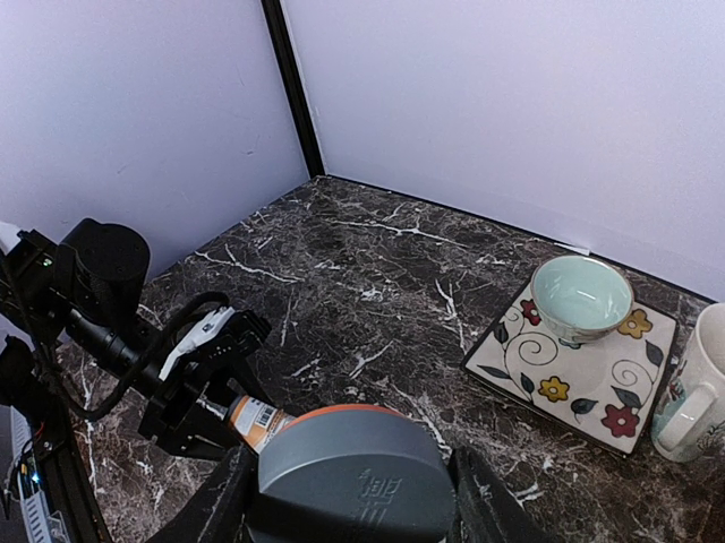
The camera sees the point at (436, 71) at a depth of 22.1 in.
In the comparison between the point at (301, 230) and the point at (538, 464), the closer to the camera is the point at (538, 464).
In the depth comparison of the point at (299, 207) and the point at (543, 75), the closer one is the point at (543, 75).
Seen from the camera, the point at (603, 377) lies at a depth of 13.6 in.
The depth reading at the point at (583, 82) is 15.8 in.
